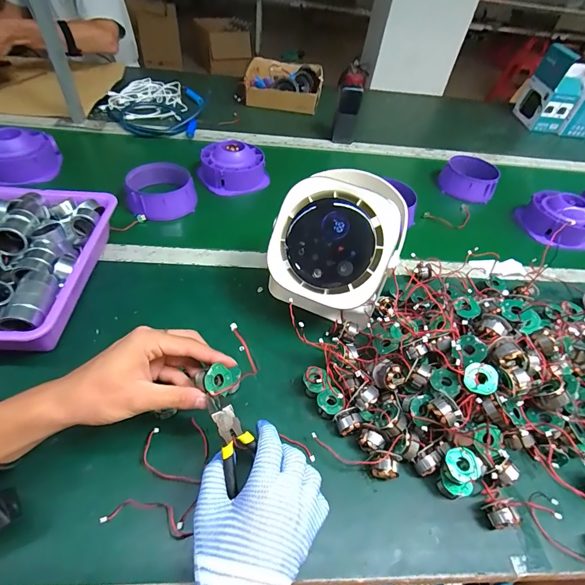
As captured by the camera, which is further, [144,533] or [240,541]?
[144,533]

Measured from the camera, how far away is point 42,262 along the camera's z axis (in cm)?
42.5

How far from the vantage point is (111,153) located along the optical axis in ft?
2.66

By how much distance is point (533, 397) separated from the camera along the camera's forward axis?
1.258 ft

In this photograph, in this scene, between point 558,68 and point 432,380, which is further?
point 558,68

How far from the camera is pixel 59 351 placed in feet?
1.42

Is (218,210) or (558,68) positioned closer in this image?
(218,210)

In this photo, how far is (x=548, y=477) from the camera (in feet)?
1.25

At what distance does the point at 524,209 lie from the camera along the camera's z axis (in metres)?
0.74

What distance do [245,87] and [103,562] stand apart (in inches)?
38.49

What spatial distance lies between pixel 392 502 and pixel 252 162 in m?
0.61

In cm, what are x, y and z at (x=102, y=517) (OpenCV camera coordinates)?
(-17.3, 20.6, 31.9)

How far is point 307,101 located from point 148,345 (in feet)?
2.82

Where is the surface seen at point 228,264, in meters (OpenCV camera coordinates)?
(-0.103, -0.046, 0.565)

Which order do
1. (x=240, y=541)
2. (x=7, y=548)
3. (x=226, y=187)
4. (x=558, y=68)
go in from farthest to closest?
(x=558, y=68), (x=226, y=187), (x=7, y=548), (x=240, y=541)

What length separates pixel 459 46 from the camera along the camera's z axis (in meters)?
1.93

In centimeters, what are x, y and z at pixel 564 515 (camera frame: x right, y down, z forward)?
(28.1, 23.0, 36.1)

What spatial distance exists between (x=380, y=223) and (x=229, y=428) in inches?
10.72

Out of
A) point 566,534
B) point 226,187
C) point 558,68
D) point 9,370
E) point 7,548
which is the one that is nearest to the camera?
point 7,548

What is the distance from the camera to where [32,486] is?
0.33m

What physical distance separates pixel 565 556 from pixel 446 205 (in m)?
0.63

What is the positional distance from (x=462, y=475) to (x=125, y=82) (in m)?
1.11

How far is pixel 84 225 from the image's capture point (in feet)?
1.65
